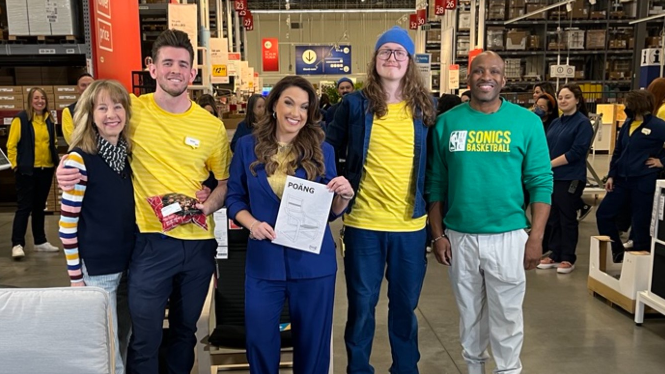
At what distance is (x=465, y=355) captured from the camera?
3247 mm

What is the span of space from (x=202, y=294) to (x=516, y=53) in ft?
44.0

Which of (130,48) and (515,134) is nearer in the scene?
(515,134)

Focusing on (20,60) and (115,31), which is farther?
(20,60)

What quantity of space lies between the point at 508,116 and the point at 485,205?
391mm

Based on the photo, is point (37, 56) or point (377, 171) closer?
point (377, 171)

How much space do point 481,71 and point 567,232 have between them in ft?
11.2

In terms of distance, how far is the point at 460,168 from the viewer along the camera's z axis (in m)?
2.99

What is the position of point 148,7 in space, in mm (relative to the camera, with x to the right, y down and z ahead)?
(-2516, -2449, 9492)

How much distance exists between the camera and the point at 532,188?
3005mm

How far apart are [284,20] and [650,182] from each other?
3104cm

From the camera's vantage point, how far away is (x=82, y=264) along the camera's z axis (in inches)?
103

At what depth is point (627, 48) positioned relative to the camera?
14903 mm

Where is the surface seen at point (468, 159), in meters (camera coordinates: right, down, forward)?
(0.58, -0.12, 2.97)

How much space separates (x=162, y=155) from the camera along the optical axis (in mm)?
2618

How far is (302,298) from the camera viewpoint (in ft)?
9.15

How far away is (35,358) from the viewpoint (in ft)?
6.03

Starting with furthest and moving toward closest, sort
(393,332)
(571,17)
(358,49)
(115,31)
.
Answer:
(358,49) → (571,17) → (115,31) → (393,332)

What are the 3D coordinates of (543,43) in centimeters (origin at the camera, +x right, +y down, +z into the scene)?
(446, -304, 1497)

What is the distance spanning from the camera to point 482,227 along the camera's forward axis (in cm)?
297

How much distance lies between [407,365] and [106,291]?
6.01 ft

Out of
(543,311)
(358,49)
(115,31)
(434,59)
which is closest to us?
(543,311)

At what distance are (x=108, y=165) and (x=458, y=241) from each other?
1520 mm
